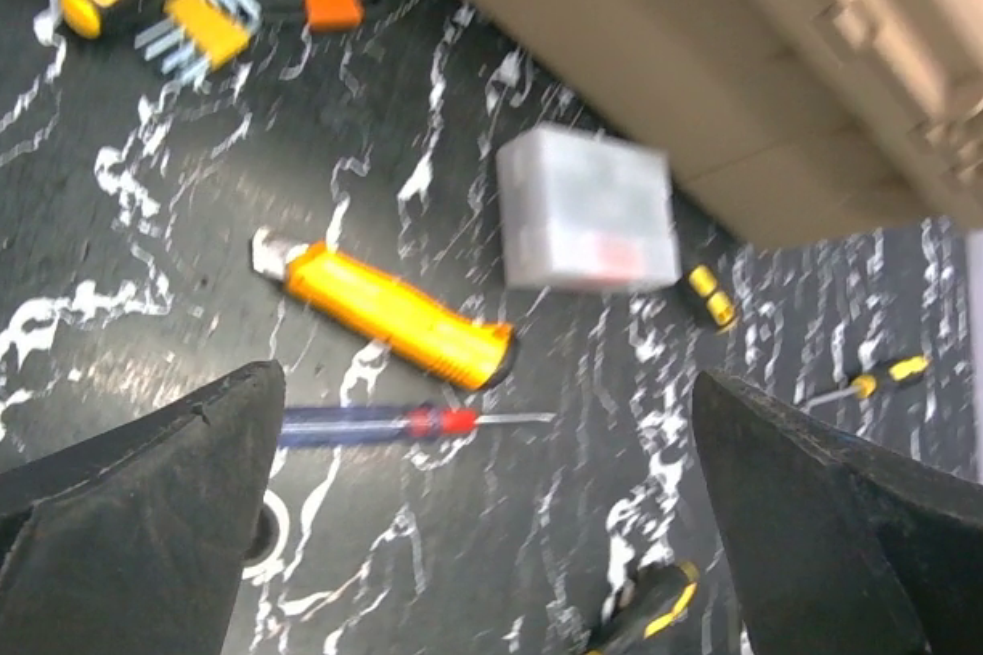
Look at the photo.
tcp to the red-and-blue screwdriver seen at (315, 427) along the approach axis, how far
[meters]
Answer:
About 0.069 meters, forward only.
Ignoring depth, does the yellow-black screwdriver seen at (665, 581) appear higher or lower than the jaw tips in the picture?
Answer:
The yellow-black screwdriver seen at (665, 581) is lower in the picture.
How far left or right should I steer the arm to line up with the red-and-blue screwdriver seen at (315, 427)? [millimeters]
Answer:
Roughly 76 millimeters left.
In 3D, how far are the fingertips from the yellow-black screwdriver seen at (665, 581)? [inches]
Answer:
Something like 12.4 inches.
